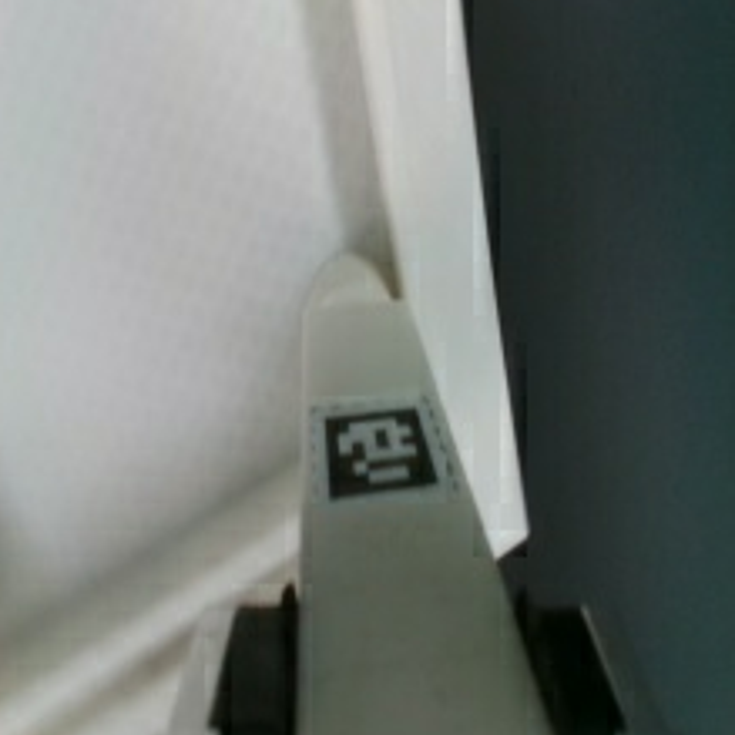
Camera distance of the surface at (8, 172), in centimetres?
Approximately 16.6 cm.
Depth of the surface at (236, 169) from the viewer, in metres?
Approximately 0.175 m.
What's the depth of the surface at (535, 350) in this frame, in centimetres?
Close to 20.2 cm.
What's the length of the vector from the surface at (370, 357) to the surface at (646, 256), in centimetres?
About 13.9 cm apart.
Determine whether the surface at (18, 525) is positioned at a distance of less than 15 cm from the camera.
No.
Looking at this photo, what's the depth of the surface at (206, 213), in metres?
0.176 m.
